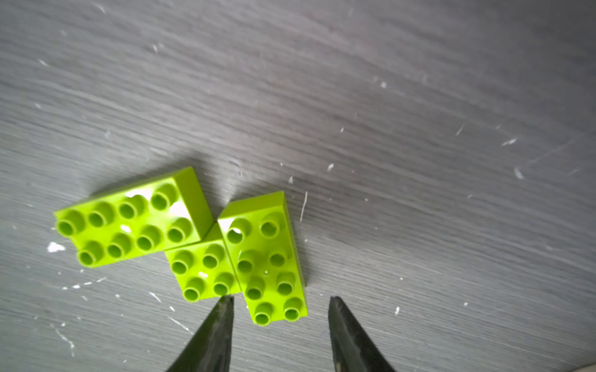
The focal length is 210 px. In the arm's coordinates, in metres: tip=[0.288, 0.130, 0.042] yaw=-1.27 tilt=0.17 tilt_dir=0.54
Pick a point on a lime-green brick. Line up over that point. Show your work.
Lime-green brick: at (154, 216)
Spot straight below the gripper: (301, 288)
Offset right in the picture ≈ -0.068 m
Offset up in the picture ≈ 0.036 m
Picture right, in the arm's axes = (cos(yaw), sin(yaw)) = (cos(-1.27), sin(-1.27)) = (0.296, -0.955)
Picture up, in the arm's axes = (-sin(yaw), cos(yaw)) = (0.955, 0.296)
Move = offset right * picture right + offset up * picture up = -0.068 * (0.296, -0.955) + 0.036 * (0.955, 0.296) = (0.014, 0.076) m
Goal = tip + move = (0.288, 0.130) + (0.014, 0.076) = (0.302, 0.206) m
Distance to move = sqrt(0.014^2 + 0.076^2) = 0.077 m
Already lined up (within 0.02 m)? 0.077 >= 0.02, so no
